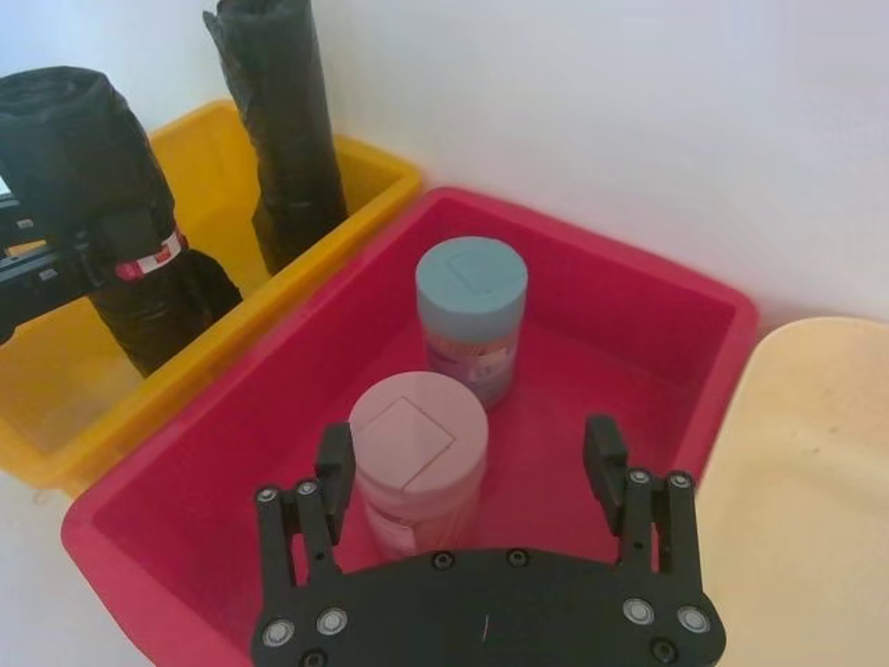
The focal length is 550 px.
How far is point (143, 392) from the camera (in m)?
0.22
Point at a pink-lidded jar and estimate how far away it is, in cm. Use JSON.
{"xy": [418, 424], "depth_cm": 18.8}
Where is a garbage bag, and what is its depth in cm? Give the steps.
Location: (78, 166)
Opposite edges: (50, 244), (159, 167)
Size in the image = sqrt((159 - 50)^2 + (244 - 167)^2) = 133 px
Real size: about 5.1 cm
Depth = focal length * real size / size in the image = 550 * 5.1 / 133 = 21.1 cm
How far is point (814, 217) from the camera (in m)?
0.22
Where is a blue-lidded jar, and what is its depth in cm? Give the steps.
Location: (470, 277)
Opposite edges: (420, 314), (519, 326)
Size in the image = sqrt((519 - 420)^2 + (326 - 314)^2) = 100 px
Real size: about 4.4 cm
Depth = focal length * real size / size in the image = 550 * 4.4 / 100 = 24.2 cm
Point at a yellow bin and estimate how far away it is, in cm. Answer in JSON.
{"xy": [78, 406], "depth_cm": 29.3}
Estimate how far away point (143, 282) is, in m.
0.23
